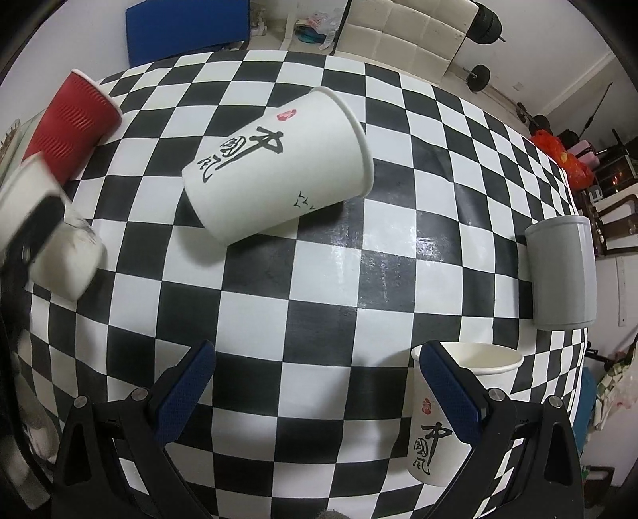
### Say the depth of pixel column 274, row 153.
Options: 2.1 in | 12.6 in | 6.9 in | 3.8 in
3.8 in

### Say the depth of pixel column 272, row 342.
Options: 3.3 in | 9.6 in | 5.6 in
5.6 in

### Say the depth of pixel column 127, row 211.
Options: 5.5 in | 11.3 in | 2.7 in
5.5 in

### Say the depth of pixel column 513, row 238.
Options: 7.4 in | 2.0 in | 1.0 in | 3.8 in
7.4 in

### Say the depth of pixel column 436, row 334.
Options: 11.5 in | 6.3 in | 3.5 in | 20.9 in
6.3 in

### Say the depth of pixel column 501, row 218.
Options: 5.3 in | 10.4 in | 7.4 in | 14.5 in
7.4 in

